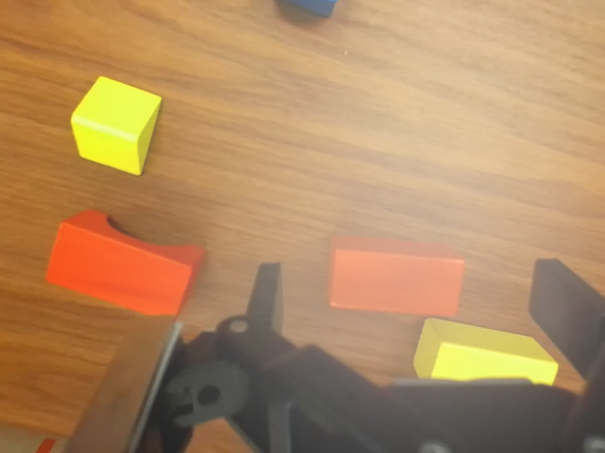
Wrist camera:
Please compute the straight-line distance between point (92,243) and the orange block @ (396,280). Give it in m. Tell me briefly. Around 0.136 metres.
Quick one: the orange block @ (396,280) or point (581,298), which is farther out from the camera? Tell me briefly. I'd go with the orange block @ (396,280).
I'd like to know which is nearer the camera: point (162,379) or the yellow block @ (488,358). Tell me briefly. Point (162,379), it seems.
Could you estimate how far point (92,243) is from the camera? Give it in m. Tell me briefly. Maybe 0.208 metres.
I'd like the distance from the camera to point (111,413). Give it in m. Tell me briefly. Maybe 0.089 metres.
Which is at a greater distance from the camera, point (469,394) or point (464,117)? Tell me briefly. Point (464,117) is more distant.
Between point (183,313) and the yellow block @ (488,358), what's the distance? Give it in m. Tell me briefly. They're about 0.156 metres apart.
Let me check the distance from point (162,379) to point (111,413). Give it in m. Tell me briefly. Best guess: 0.012 metres.
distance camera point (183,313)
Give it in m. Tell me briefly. Roughly 0.249 metres.
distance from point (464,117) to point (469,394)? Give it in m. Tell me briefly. Around 0.162 metres, point to point.
